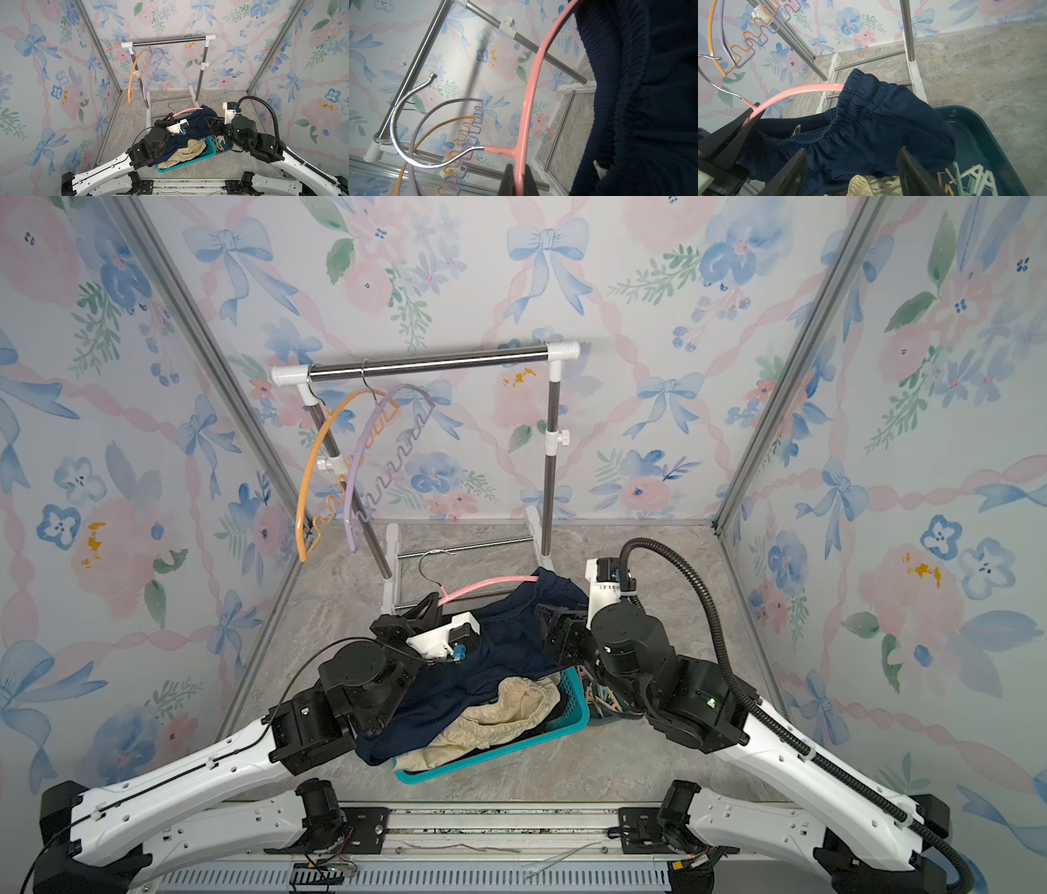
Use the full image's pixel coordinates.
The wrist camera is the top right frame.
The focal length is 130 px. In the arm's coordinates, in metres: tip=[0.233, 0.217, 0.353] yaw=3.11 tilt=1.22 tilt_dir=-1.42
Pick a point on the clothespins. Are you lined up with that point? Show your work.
Clothespins: at (972, 180)
Spot straight below the gripper: (913, 190)
Error right in the image ≈ 0.130 m
Error up in the image ≈ 0.015 m
Image right, in the arm's axes = (cos(yaw), sin(yaw)) = (cos(3.11), sin(3.11)) = (-1.000, 0.032)
Image up, in the arm's axes = (-sin(yaw), cos(yaw)) = (-0.032, -1.000)
Move = error right × image right + error up × image up = 0.130 × (-1.000, 0.032) + 0.015 × (-0.032, -1.000) = (-0.130, -0.011) m
New position = tip + move = (0.233, 0.217) + (-0.130, -0.011) = (0.103, 0.206) m
Length of the move = √((-0.130)² + (-0.011)²) = 0.130 m
Lined up (within 0.02 m)? 0.130 ≥ 0.02, so no
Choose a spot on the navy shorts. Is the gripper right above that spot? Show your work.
Navy shorts: at (878, 123)
Spot straight below the gripper: (913, 190)
Error right in the image ≈ 0.001 m
Error up in the image ≈ 0.051 m
Image right, in the arm's axes = (cos(yaw), sin(yaw)) = (cos(3.11), sin(3.11)) = (-1.000, 0.032)
Image up, in the arm's axes = (-sin(yaw), cos(yaw)) = (-0.032, -1.000)
Move = error right × image right + error up × image up = 0.001 × (-1.000, 0.032) + 0.051 × (-0.032, -1.000) = (-0.003, -0.051) m
New position = tip + move = (0.233, 0.217) + (-0.003, -0.051) = (0.230, 0.166) m
Length of the move = √((-0.003)² + (-0.051)²) = 0.051 m
Lined up (within 0.02 m)? 0.051 ≥ 0.02, so no
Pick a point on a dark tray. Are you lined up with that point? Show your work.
Dark tray: at (977, 126)
Spot straight below the gripper: (913, 190)
Error right in the image ≈ 0.180 m
Error up in the image ≈ 0.107 m
Image right, in the arm's axes = (cos(yaw), sin(yaw)) = (cos(3.11), sin(3.11)) = (-1.000, 0.032)
Image up, in the arm's axes = (-sin(yaw), cos(yaw)) = (-0.032, -1.000)
Move = error right × image right + error up × image up = 0.180 × (-1.000, 0.032) + 0.107 × (-0.032, -1.000) = (-0.183, -0.101) m
New position = tip + move = (0.233, 0.217) + (-0.183, -0.101) = (0.050, 0.116) m
Length of the move = √((-0.183)² + (-0.101)²) = 0.209 m
Lined up (within 0.02 m)? 0.209 ≥ 0.02, so no
